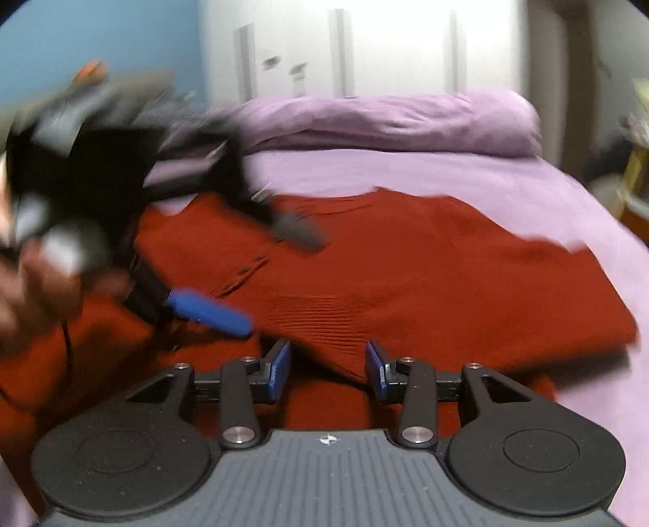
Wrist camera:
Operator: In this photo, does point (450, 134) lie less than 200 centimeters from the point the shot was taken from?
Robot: yes
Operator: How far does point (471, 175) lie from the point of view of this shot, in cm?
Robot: 54.8 centimeters
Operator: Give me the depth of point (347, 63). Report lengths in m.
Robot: 1.816 meters
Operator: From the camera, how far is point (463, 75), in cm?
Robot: 161.4 centimeters
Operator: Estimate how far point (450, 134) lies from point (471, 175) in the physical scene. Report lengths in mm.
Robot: 272 millimeters
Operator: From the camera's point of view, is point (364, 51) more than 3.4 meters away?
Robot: no
